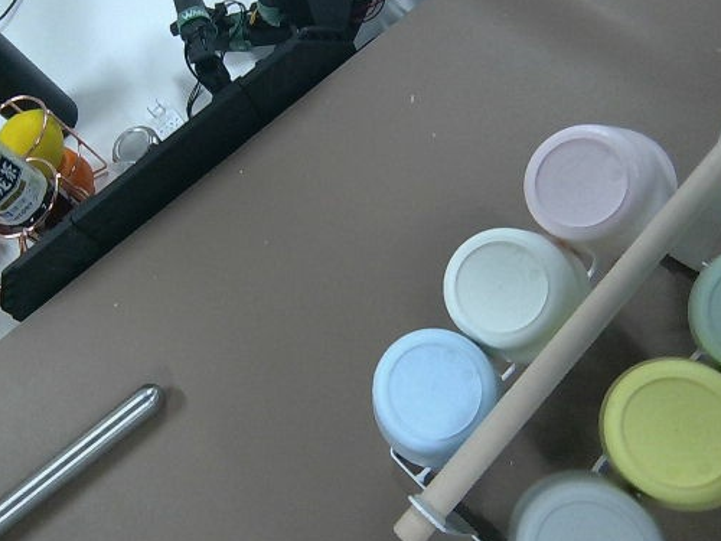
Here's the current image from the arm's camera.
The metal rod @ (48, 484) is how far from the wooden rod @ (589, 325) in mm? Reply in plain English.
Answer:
Straight line: 424 mm.
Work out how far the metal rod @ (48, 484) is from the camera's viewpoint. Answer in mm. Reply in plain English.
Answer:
The metal rod @ (48, 484) sits about 508 mm away.
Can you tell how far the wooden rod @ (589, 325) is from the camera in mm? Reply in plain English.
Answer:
Maybe 293 mm.
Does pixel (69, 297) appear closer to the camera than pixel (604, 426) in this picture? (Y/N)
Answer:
N
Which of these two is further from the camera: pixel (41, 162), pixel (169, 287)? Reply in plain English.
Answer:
I think pixel (41, 162).
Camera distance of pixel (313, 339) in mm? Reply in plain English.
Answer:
The camera is 513 mm from pixel (313, 339).
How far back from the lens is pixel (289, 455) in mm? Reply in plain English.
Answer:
485 mm from the camera.
